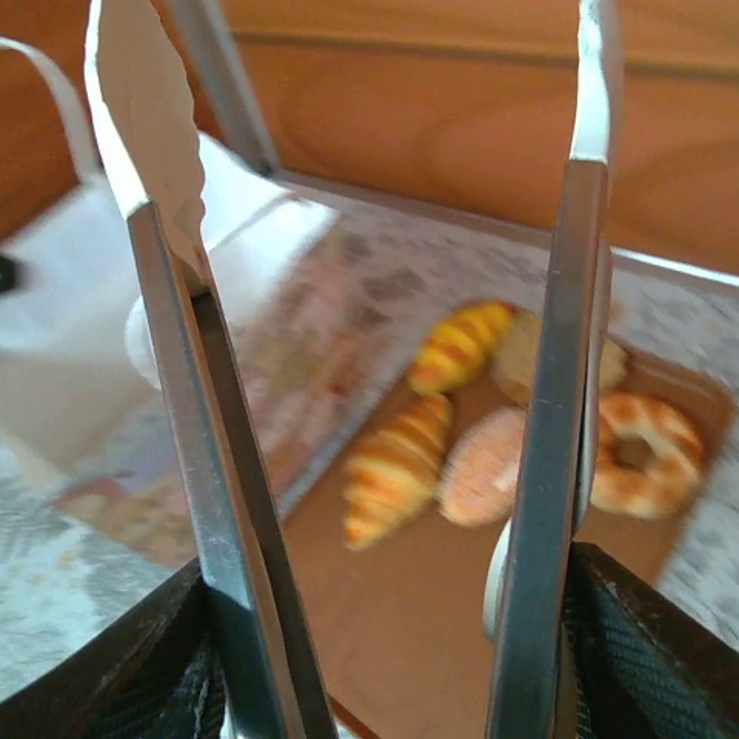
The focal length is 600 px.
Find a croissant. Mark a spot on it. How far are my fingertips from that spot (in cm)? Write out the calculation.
Where the fingertips would meet: at (396, 576), depth ≈ 9.6 cm
Croissant: at (393, 468), depth ≈ 46.7 cm
Ahead = object depth - fingertip depth = 46.7 - 9.6 = 37.1 cm
Right of the fingertips ≈ 0.5 cm
Down from the fingertips ≈ 4.0 cm
Total distance = sqrt(ahead^2 + right^2 + down^2) = sqrt(37.1^2 + 0.5^2 + 4.0^2) = 37.3 cm
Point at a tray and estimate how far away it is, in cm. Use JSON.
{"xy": [393, 608], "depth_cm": 44.8}
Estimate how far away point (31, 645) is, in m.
0.495
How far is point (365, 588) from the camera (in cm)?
46.2
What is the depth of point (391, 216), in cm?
73.6
